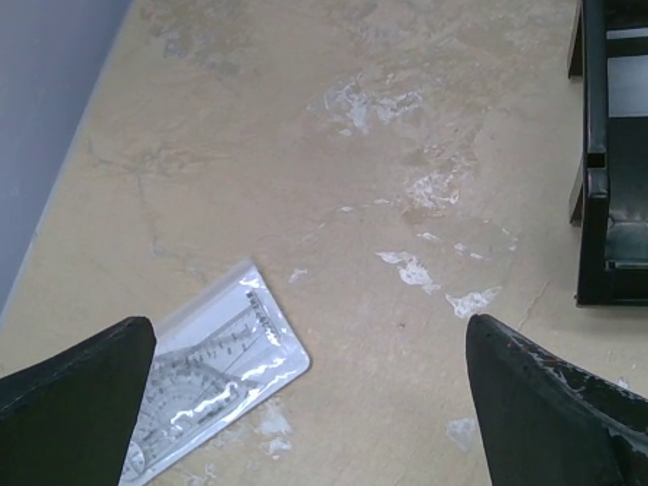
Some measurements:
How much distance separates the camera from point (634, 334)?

Around 28.6 centimetres.

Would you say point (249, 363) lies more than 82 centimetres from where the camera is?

no

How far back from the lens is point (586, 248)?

Roughly 25.7 centimetres from the viewpoint.

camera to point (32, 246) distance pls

It's 43.3 centimetres away.

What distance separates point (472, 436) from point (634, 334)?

I get 10.0 centimetres.

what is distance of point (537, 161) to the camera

32.5 centimetres from the camera.

